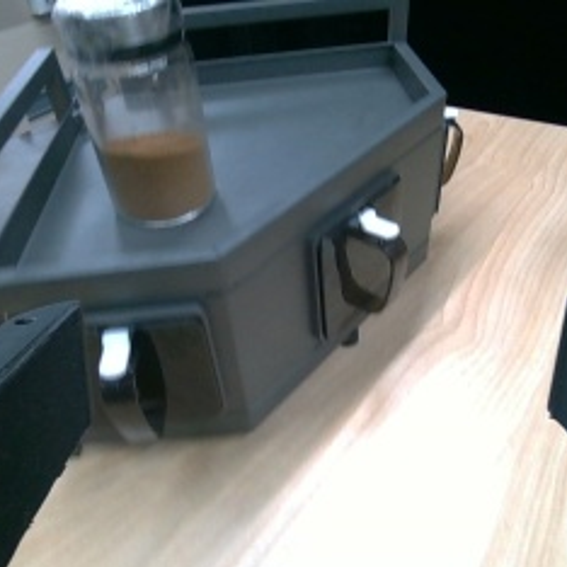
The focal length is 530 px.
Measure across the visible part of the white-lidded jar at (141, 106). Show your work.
Real span ≈ 6.4 cm
Endpoints: (85, 120), (200, 93)
Apparent span = √((200 - 85)² + (120 - 93)²) = 118 px
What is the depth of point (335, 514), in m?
0.302
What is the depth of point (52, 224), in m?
0.324
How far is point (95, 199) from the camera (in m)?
0.339
